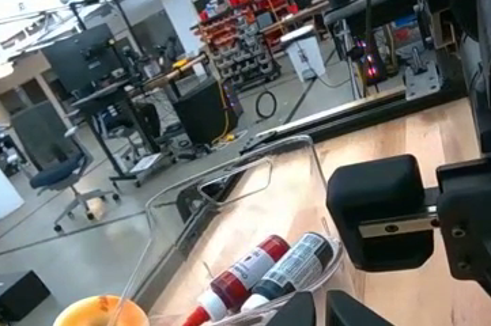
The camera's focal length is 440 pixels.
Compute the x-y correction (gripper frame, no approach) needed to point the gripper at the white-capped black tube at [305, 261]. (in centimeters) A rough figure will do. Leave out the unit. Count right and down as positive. 1, 9
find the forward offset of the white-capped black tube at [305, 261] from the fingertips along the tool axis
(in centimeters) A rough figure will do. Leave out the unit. 24
